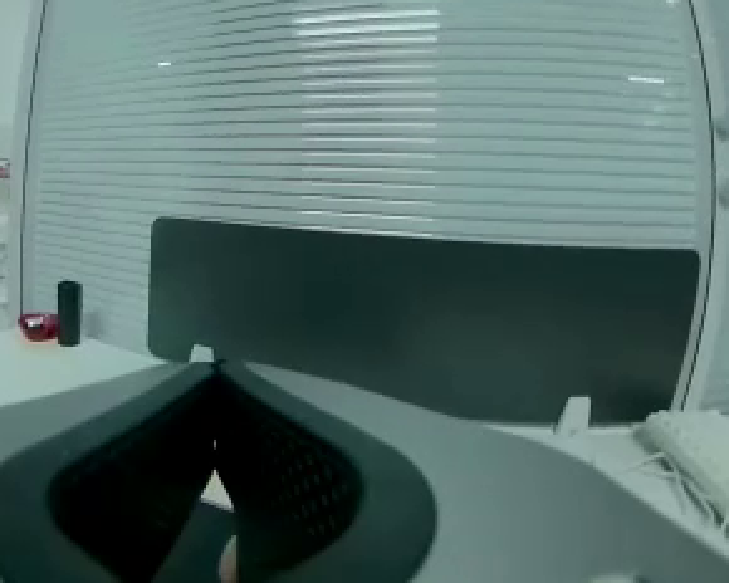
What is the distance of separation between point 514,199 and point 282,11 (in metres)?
0.433

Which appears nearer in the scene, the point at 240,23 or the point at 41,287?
the point at 240,23

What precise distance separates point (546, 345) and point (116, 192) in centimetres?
69.7

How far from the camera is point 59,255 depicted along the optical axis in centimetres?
58.7

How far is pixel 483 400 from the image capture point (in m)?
0.549

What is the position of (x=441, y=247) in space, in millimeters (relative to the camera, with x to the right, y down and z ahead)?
(97, -53, 503)

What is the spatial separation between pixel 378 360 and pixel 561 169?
13.75 inches

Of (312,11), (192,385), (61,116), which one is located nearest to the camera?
(192,385)

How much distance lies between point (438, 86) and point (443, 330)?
12.64 inches

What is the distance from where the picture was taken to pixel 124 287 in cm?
58.8

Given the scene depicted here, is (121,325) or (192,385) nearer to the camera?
(192,385)

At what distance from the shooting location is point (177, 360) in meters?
0.570

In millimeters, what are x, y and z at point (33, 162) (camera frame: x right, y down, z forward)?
(-660, -233, 546)

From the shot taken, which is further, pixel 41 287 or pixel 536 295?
pixel 41 287

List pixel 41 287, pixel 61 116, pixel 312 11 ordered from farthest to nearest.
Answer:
pixel 41 287 > pixel 61 116 > pixel 312 11

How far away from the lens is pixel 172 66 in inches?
19.44

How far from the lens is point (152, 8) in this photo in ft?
1.535

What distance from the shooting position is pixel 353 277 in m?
0.518

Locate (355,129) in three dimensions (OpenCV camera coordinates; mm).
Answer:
(-3, -221, 509)

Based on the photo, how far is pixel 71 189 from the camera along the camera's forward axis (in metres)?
0.554

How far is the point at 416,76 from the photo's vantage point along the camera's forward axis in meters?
0.489

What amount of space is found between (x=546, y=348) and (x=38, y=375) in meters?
0.705

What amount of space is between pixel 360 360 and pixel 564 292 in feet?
0.895
